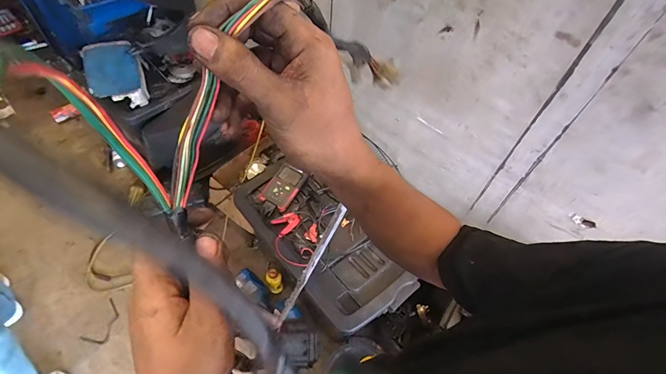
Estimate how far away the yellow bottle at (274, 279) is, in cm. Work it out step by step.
Endpoints: (271, 267), (276, 294)
Actual size ≈ 11.4 cm
Apparent size = √((276 - 271)² + (294 - 267)²) = 27 px
Focal length ≈ 340 px
Depth = focal length · actual size / apparent size = 340 · 11.4 / 27 = 143.6 cm
